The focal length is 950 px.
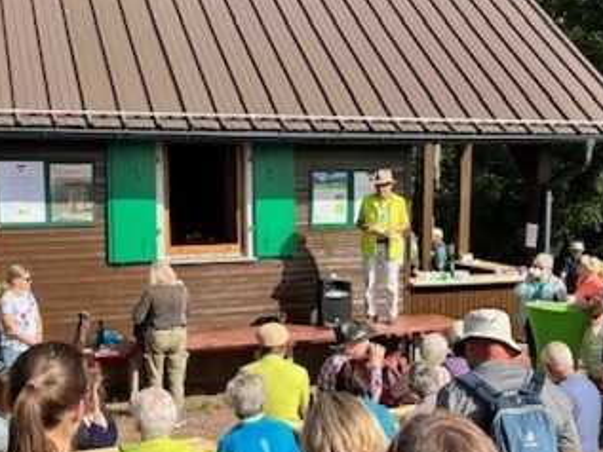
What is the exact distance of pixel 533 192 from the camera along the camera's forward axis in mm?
12788

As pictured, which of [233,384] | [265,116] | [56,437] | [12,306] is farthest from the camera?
[265,116]

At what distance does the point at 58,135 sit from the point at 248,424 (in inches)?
219

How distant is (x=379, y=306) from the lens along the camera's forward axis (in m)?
11.4

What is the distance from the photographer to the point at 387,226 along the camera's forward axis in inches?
431

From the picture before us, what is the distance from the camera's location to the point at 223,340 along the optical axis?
10.3 metres

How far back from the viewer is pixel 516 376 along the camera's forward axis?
3.98 meters

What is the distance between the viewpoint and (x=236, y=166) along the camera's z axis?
11.0 m

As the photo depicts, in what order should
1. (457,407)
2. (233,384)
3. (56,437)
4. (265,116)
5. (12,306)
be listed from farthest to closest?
1. (265,116)
2. (12,306)
3. (233,384)
4. (457,407)
5. (56,437)

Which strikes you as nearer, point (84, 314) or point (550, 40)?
point (84, 314)

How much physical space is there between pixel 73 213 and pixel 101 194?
1.21 ft

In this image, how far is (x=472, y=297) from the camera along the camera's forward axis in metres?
12.3

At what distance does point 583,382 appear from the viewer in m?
5.63

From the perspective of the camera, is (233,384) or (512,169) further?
(512,169)

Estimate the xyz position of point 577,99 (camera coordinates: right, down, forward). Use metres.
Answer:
(3.57, -1.63, 12.41)

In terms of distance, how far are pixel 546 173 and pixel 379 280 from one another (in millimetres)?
3021

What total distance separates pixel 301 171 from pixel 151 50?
2.25m

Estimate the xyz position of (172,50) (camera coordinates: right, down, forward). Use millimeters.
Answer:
(-1523, -2067, 11260)

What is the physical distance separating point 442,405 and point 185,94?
23.6ft

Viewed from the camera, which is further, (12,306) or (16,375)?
(12,306)

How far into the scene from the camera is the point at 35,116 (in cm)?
960

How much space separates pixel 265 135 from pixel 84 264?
2.42 meters

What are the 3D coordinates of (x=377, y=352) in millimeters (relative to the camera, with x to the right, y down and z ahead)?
(585, 975, 7317)
